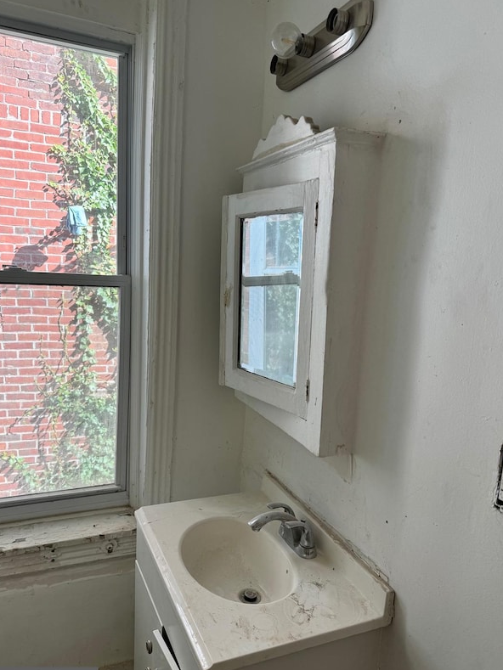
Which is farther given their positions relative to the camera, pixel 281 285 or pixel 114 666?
pixel 114 666

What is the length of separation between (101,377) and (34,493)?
1.43ft

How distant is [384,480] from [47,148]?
1.34 meters

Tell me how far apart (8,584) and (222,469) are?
73cm

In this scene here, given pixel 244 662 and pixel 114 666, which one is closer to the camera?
pixel 244 662

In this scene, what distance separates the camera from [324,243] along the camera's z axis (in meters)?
1.03

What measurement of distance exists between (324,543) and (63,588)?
867 millimetres

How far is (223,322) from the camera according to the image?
1.48 metres

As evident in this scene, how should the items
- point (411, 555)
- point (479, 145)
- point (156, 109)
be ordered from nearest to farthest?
point (479, 145) < point (411, 555) < point (156, 109)

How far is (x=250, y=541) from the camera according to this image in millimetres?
1354

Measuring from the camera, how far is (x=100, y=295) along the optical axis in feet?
5.26

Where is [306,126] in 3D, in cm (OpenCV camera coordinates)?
(13, -48, 112)

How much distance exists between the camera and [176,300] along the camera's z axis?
1.54 m

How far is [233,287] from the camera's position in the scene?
141 cm

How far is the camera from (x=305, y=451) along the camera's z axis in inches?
52.6

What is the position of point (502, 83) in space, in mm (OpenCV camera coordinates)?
(392, -392, 765)

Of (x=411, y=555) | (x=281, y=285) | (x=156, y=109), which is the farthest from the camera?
(x=156, y=109)

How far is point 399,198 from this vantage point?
38.5 inches

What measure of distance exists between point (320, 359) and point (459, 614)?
53 cm

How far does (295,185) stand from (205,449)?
0.95 meters

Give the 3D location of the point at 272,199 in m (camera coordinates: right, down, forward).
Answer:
(0.05, -0.34, 1.21)

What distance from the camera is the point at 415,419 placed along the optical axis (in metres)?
0.94
